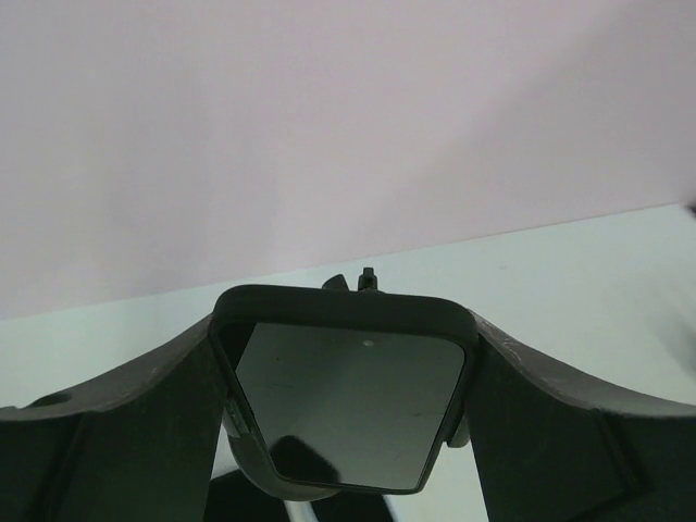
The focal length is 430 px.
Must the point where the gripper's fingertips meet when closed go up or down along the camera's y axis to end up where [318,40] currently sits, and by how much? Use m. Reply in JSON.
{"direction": "up", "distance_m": 0.183}

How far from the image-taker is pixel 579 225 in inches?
27.35

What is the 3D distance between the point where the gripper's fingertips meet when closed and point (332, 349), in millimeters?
37

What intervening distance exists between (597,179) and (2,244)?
69.5cm

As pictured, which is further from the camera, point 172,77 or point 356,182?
point 356,182

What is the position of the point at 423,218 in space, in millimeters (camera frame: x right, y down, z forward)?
(90, -58, 533)

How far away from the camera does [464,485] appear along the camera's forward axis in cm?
42.7

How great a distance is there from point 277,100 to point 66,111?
0.150 meters

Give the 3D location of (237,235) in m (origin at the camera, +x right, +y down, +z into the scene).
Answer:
(-0.122, -0.031, 0.453)

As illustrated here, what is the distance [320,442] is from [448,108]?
350 mm

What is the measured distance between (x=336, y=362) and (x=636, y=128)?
1.894ft

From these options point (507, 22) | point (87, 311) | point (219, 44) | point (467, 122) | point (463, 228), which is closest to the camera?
point (219, 44)

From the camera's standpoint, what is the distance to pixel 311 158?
40.0 centimetres

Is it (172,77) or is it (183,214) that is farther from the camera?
(183,214)

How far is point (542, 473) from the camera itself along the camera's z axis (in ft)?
0.262

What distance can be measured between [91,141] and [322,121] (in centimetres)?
18.2

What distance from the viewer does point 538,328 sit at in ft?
1.834

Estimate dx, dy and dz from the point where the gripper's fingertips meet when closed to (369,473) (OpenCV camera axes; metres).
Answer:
(0.008, 0.057, 0.002)

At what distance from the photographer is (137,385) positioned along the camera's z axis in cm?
8.4

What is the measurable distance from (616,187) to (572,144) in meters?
0.175

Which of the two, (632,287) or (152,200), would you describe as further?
(632,287)

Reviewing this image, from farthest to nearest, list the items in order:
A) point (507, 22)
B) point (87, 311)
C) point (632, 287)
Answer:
point (632, 287), point (87, 311), point (507, 22)

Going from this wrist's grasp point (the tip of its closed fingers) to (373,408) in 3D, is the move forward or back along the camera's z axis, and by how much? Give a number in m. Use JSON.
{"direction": "back", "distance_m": 0.022}

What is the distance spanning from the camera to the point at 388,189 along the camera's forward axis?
47.0 cm

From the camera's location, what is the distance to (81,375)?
43.2 centimetres

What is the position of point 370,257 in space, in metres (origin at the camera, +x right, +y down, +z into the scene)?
(0.025, -0.010, 0.566)

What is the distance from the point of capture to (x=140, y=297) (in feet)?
1.593
